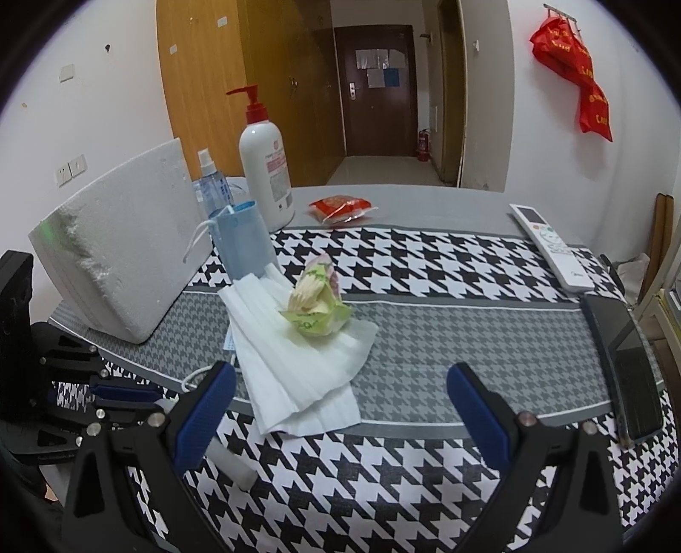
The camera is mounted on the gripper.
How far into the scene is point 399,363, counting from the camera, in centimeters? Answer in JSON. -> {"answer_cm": 17.5}
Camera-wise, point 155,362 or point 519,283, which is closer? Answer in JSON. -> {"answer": "point 155,362"}
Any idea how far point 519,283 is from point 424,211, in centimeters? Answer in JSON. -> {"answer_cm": 17.4}
